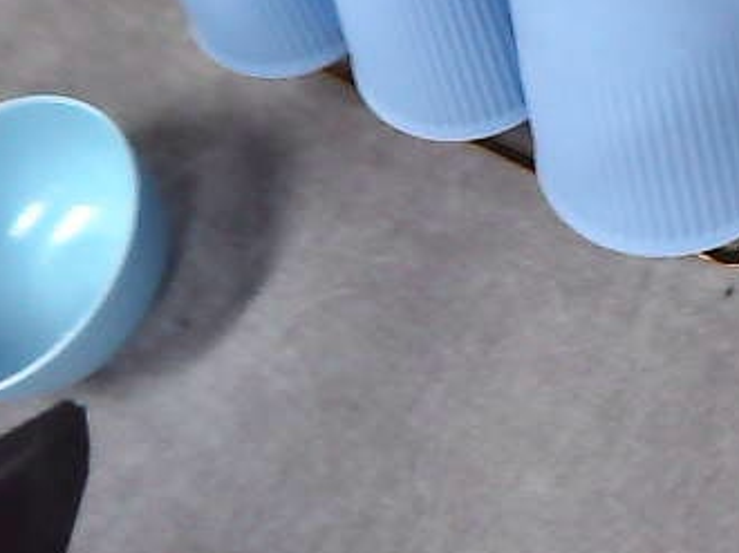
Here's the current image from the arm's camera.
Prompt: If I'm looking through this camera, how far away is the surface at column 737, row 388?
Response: Approximately 12 inches

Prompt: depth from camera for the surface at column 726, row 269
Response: Approximately 13 inches

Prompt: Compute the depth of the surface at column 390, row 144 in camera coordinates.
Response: Approximately 16 inches

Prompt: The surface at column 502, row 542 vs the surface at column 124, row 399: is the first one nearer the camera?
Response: Yes

